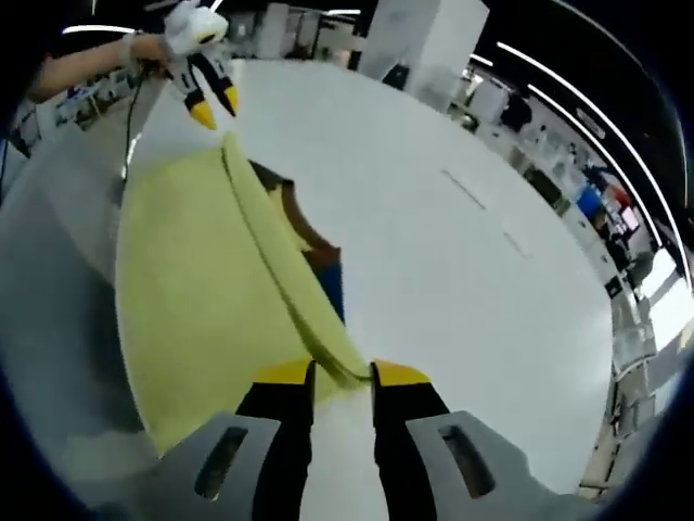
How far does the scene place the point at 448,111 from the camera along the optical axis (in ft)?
7.753

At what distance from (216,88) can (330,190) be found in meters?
0.237

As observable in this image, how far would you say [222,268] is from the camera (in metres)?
0.192

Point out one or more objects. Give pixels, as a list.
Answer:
- thick yellow band [284, 271]

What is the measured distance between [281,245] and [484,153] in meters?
0.829

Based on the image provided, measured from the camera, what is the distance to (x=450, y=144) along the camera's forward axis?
1.905 feet

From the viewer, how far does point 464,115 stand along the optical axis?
7.436ft

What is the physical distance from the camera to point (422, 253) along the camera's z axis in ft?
0.866

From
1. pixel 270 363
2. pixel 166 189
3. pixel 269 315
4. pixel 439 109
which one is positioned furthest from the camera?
pixel 439 109

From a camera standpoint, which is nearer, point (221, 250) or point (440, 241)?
point (221, 250)

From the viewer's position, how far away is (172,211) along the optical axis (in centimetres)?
21.4

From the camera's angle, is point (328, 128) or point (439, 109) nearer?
point (328, 128)

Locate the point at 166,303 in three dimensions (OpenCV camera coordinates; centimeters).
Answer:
(-15.6, 3.7, 15.7)

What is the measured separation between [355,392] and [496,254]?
0.300 meters

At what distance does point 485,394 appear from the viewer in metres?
0.172

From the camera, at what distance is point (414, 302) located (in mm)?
220

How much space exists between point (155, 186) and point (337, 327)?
0.304 meters

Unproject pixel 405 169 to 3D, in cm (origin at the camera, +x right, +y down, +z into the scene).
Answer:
(11.2, -16.6, 38.2)
